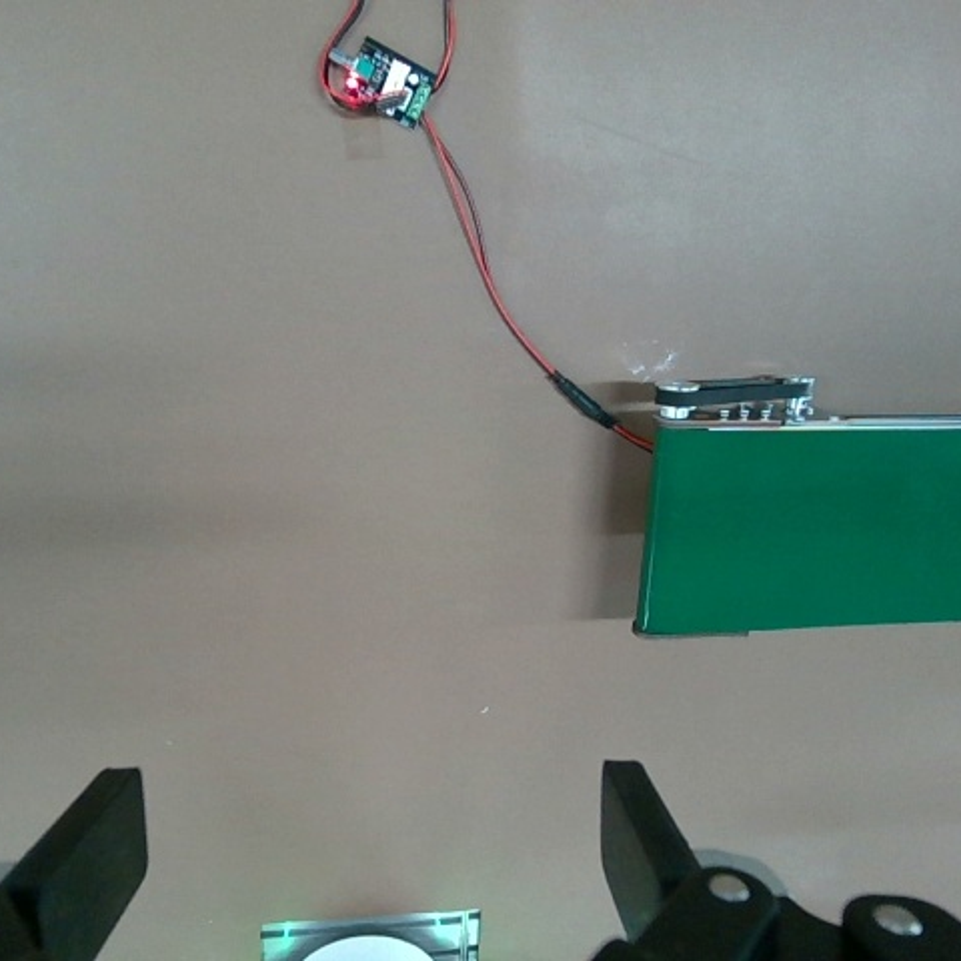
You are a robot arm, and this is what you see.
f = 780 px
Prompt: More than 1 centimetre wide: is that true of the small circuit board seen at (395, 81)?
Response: Yes.

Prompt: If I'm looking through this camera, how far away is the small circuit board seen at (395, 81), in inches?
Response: ~18.7 inches.

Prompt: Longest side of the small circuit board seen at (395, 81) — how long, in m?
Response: ~0.049 metres.

